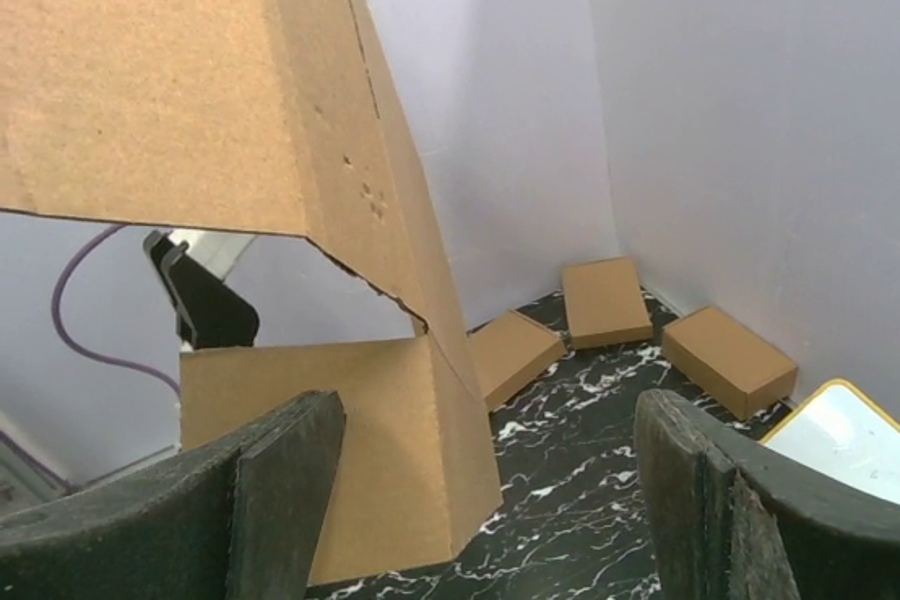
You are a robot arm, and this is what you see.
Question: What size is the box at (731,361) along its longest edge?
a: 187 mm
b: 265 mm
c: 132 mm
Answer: a

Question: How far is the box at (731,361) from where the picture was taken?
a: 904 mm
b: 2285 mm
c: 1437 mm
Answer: a

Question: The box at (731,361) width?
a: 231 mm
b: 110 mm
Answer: b

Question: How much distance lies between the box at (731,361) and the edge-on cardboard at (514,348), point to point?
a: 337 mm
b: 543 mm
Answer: a

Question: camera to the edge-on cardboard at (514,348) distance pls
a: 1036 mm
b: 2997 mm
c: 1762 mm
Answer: a

